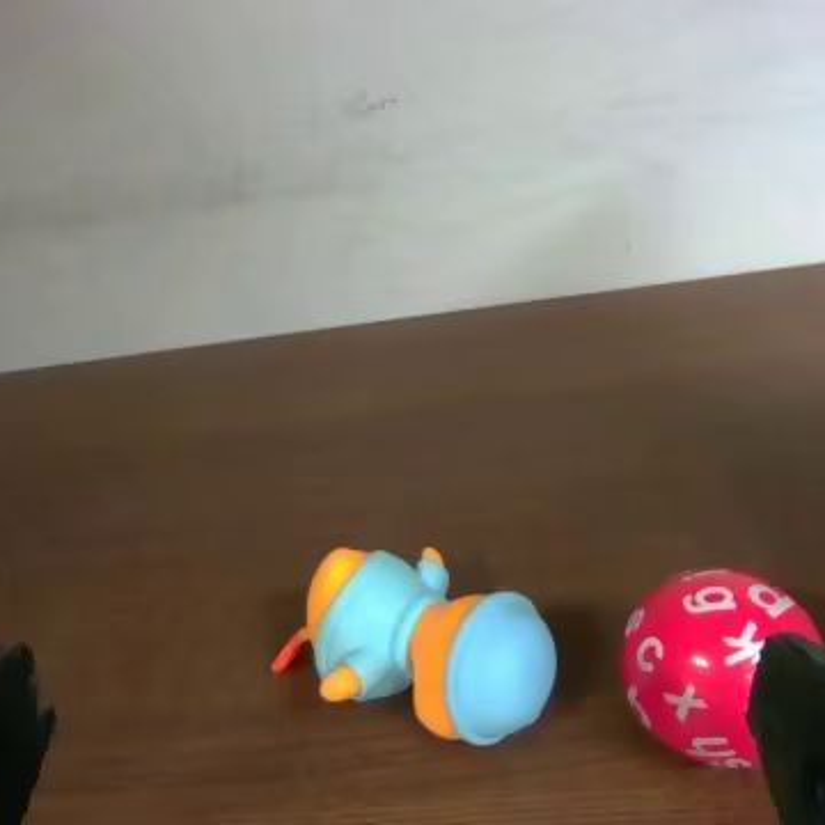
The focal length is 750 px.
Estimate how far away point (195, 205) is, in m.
0.58
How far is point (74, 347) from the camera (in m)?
0.65
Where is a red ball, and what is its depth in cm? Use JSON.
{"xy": [702, 626], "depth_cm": 23.3}
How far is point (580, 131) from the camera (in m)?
0.55
